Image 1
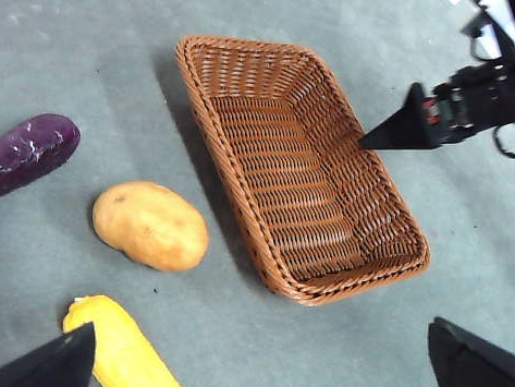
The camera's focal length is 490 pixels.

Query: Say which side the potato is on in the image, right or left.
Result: Left
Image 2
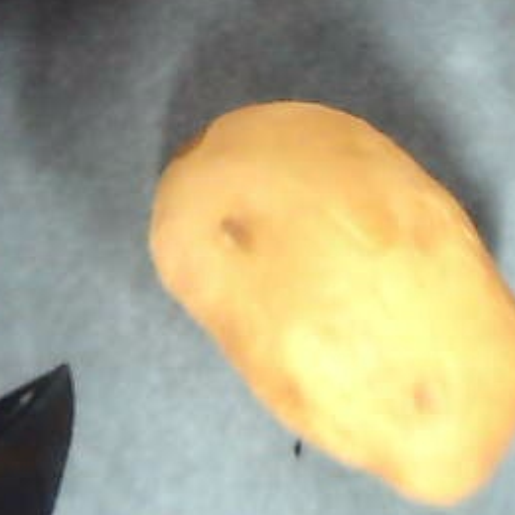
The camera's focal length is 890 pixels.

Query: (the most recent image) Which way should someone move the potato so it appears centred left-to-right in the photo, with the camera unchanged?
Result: Left
